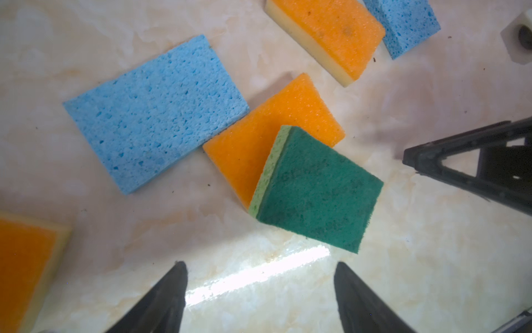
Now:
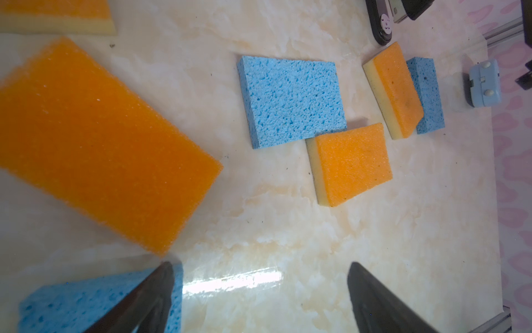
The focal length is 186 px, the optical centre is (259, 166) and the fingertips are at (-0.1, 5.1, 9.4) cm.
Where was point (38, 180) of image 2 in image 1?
out of view
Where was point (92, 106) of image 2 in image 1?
out of view
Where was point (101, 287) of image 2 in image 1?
out of view
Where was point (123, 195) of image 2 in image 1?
out of view
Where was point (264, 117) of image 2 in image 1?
[116, 158]
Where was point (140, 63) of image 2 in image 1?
out of view
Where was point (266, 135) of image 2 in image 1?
[126, 177]
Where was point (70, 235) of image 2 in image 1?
out of view
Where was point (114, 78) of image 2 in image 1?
out of view
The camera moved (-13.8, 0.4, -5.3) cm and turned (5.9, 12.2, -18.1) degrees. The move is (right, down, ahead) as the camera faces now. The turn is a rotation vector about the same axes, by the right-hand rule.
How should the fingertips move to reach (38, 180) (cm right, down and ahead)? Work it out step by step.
Match in image 1: out of view, so can't triangulate
Depth ≈ 9.4 cm
Right of the camera = (x - centre x) * depth / focal length = (38 - 259) * 9.4 / 186 = -11.2 cm
Down from the camera = (y - centre y) * depth / focal length = (180 - 166) * 9.4 / 186 = 0.7 cm
From the fingertips = (right, down, depth) - fingertips = (-11.2, 0.7, 9.4) - (-0.1, 5.1, 9.4) = (-11.1, -4.4, 0.0) cm
If I closed now, would that point be between the fingertips? no
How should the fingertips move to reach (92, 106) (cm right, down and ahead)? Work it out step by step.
Match in image 1: out of view, so can't triangulate
Depth ≈ 10.7 cm
Right of the camera ≈ -9.6 cm
Down from the camera ≈ -3.2 cm
From the fingertips = (right, down, depth) - fingertips = (-9.6, -3.2, 10.7) - (-0.1, 5.1, 9.4) = (-9.5, -8.3, 1.3) cm
If I closed now, would that point be between the fingertips? no
